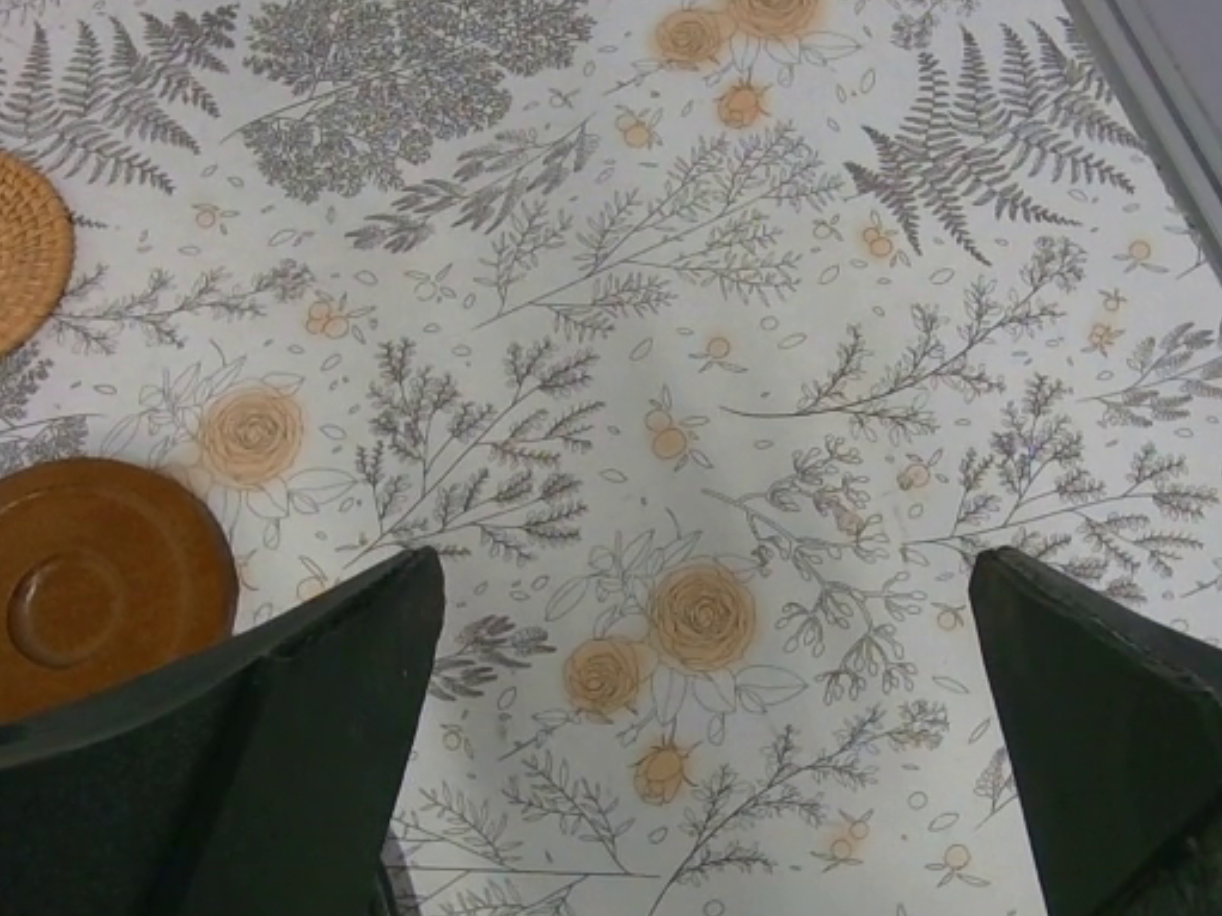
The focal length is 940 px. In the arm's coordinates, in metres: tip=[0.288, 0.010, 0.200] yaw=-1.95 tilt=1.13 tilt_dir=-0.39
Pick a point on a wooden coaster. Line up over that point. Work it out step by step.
Wooden coaster: pixel (84, 570)
Where the gripper would land: (703, 644)
Gap right in the picture ≈ -0.222 m
Gap up in the picture ≈ 0.024 m
Picture right, in the arm's axes = (cos(yaw), sin(yaw)) = (cos(-1.95), sin(-1.95)) = (-0.370, -0.929)
Picture up, in the arm's axes = (-sin(yaw), cos(yaw)) = (0.929, -0.370)
Move = gap right · picture right + gap up · picture up = -0.222 · (-0.370, -0.929) + 0.024 · (0.929, -0.370) = (0.104, 0.197) m
Target = tip + move = (0.288, 0.010) + (0.104, 0.197) = (0.392, 0.207) m
Length of the move = √(0.104² + 0.197²) = 0.223 m
Lined up before moving (within 0.02 m)? 0.223 ≥ 0.02, so no
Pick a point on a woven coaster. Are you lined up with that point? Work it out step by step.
Woven coaster: pixel (3, 223)
Where the gripper would land: (703, 644)
Gap right in the picture ≈ -0.274 m
Gap up in the picture ≈ 0.158 m
Picture right, in the arm's axes = (cos(yaw), sin(yaw)) = (cos(-1.95), sin(-1.95)) = (-0.370, -0.929)
Picture up, in the arm's axes = (-sin(yaw), cos(yaw)) = (0.929, -0.370)
Move = gap right · picture right + gap up · picture up = -0.274 · (-0.370, -0.929) + 0.158 · (0.929, -0.370) = (0.248, 0.196) m
Target = tip + move = (0.288, 0.010) + (0.248, 0.196) = (0.536, 0.206) m
Length of the move = √(0.248² + 0.196²) = 0.316 m
Lined up (within 0.02 m)? 0.316 ≥ 0.02, so no
